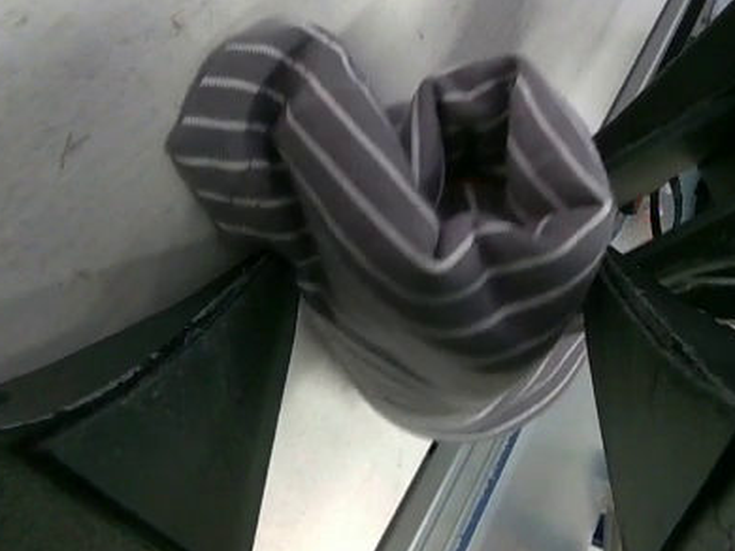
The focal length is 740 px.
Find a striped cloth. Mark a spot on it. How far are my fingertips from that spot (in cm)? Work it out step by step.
Where the fingertips would meet: pixel (442, 256), depth ≈ 14.9 cm
Striped cloth: pixel (440, 223), depth ≈ 11.9 cm
Forward = object depth - fingertip depth = 11.9 - 14.9 = -3.0 cm
Right of the fingertips ≈ 0.1 cm
Down from the fingertips ≈ -0.9 cm
Total distance = √(forward² + right² + down²) = √((-3.0)² + 0.1² + (-0.9)²) = 3.1 cm
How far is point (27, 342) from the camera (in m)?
0.104
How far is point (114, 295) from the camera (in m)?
0.116
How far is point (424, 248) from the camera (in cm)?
11.5
